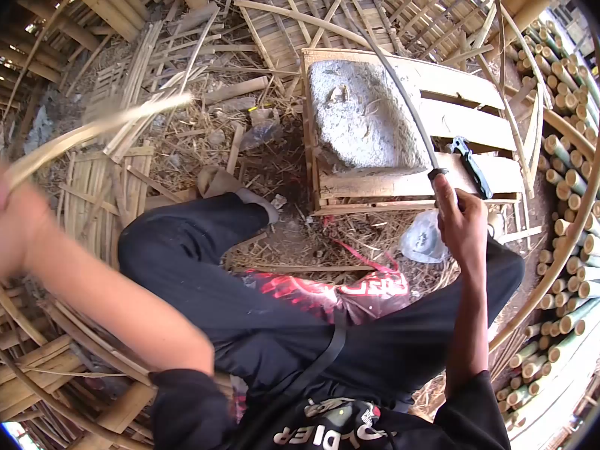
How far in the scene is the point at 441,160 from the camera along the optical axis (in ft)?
1.333

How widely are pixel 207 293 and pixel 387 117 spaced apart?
1.213 ft

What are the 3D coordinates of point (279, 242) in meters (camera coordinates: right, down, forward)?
(-0.067, 0.058, 0.748)

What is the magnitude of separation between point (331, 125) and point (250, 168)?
0.486 meters

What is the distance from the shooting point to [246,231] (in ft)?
1.721

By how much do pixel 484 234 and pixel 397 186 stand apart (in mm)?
197

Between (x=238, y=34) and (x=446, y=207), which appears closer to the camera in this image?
(x=446, y=207)

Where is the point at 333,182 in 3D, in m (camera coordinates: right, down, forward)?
(0.058, -0.075, 0.396)

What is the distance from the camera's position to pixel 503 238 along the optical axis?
745 mm

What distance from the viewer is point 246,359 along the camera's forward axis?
12.20 inches

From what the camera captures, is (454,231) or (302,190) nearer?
(454,231)

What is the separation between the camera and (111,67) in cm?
65.9

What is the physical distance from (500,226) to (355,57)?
853 mm

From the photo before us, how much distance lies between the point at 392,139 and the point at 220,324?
1.220ft

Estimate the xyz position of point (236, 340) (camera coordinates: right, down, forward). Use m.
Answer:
(-0.095, 0.176, 0.309)

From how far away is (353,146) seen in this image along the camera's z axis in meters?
0.308

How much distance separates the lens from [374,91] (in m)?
0.309

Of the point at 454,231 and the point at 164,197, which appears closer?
the point at 454,231

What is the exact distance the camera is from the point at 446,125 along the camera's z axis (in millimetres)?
403

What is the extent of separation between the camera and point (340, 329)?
1.187 ft

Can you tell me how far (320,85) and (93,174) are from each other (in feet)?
2.985
